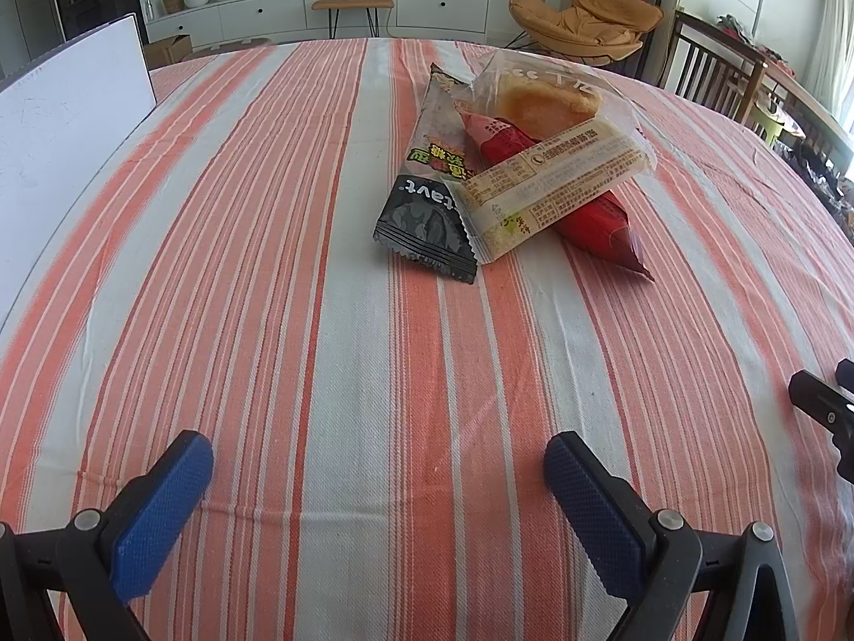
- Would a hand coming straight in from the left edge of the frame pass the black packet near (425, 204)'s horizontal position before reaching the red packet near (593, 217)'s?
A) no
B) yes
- B
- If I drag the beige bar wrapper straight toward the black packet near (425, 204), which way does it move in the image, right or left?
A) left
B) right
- A
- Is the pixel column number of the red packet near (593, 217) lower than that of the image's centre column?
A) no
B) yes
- A
